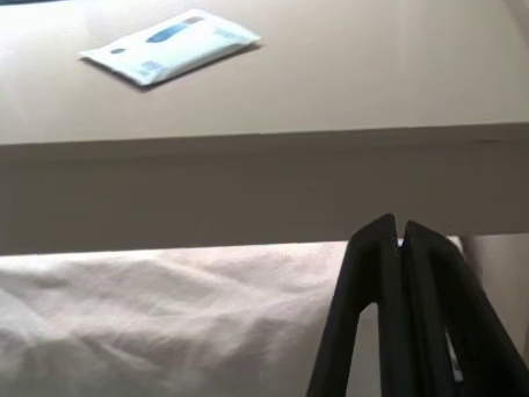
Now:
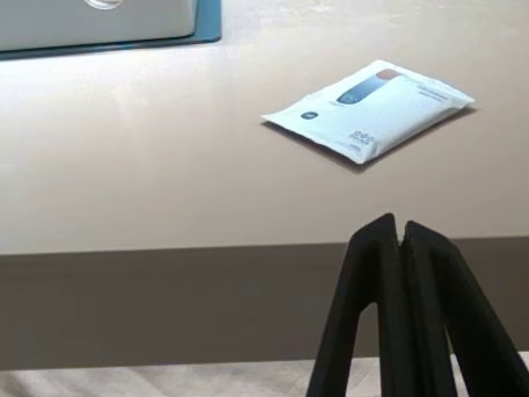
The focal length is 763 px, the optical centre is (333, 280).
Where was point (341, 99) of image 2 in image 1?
[150, 39]
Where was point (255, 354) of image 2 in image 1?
[60, 242]
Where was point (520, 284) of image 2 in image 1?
[264, 176]
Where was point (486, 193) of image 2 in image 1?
[242, 104]
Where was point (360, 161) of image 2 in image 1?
[145, 83]
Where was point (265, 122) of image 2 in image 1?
[81, 57]
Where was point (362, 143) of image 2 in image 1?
[150, 69]
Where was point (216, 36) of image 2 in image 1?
out of view
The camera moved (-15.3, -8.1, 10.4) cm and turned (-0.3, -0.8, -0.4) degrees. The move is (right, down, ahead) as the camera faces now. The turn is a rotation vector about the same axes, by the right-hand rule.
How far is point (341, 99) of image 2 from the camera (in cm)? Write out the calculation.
Match in image 1: (150, 39)
Lens distortion: small
With the camera's turn undone = (150, 39) rotated by (0.3, 0.8, 0.4) degrees = (163, 34)
Shift in x = 163 - 341 = -178 px
Pixels from centre = 163 - 333 = -170 px
Depth = (focal length * move right - pixels from centre * move ahead) / shift = (763 * (-15.3) - (-170) * 10.4) / (-178) = (-11673.9 - (-1768)) / (-178) = -9905.9 / (-178) = 55.7 cm
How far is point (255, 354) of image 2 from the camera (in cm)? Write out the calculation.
Match in image 1: (60, 242)
Lens distortion: small
With the camera's turn undone = (60, 242) rotated by (0.3, 0.8, 0.4) degrees = (72, 236)
Shift in x = 72 - 255 = -183 px
Pixels from centre = 72 - 333 = -261 px
Depth = (focal length * move right - pixels from centre * move ahead) / shift = (763 * (-15.3) - (-261) * 10.4) / (-183) = (-11673.9 - (-2714.4)) / (-183) = -8959.5 / (-183) = 49.0 cm
